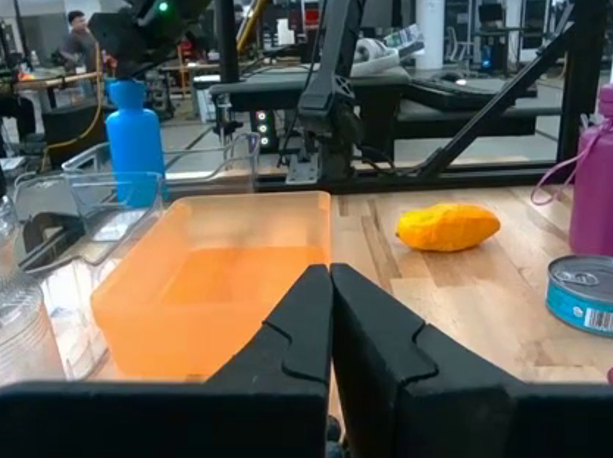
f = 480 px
[request] Is the right half of the image free of the part of the orange tray at <199, 282>?
1) no
2) yes
[reply] 2) yes
[request] From the point of view of a person staring straight into this camera, is the orange tray at <199, 282> toward their right or left?
1) left
2) right
[reply] 2) right
